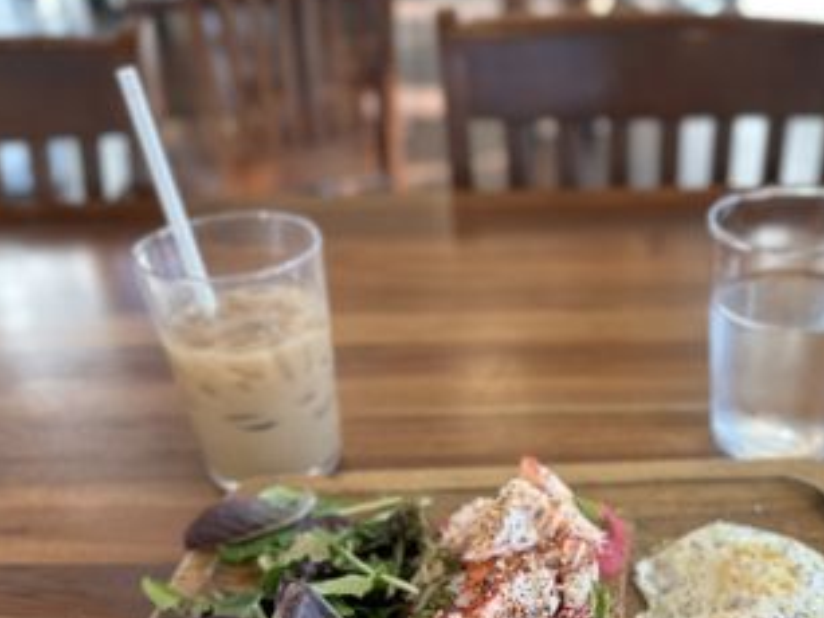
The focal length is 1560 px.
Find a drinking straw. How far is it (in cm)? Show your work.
Pixel: (162, 178)
Endpoints: (124, 68), (210, 310)
Apparent span = sqrt((210 - 124)^2 + (310 - 68)^2) = 257 px
Actual span ≈ 10.3 cm
Depth = focal length * actual span / apparent span = 1560 * 10.3 / 257 = 62.5 cm
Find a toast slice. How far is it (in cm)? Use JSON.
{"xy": [527, 613], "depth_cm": 52.3}
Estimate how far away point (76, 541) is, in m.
0.63
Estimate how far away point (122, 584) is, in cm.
61.0
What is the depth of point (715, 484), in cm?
63.8
